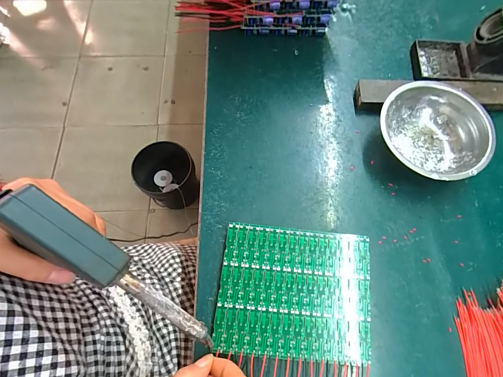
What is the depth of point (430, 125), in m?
0.300
